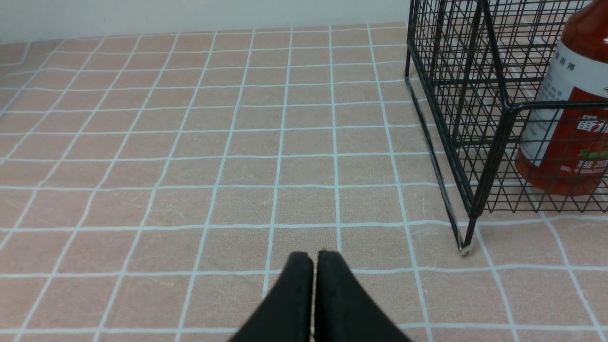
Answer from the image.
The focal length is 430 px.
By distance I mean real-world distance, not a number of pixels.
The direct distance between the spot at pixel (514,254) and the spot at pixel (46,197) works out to thirty-four centimetres.
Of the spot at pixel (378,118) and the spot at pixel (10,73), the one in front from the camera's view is the spot at pixel (378,118).
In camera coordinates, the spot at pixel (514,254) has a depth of twenty-eight centimetres.
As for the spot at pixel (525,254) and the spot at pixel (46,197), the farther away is the spot at pixel (46,197).
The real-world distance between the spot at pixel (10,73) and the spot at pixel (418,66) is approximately forty-five centimetres.
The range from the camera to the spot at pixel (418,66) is thirty-nine centimetres.
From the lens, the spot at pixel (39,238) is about thirty-one centimetres away.
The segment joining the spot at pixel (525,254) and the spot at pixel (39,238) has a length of thirty-three centimetres.
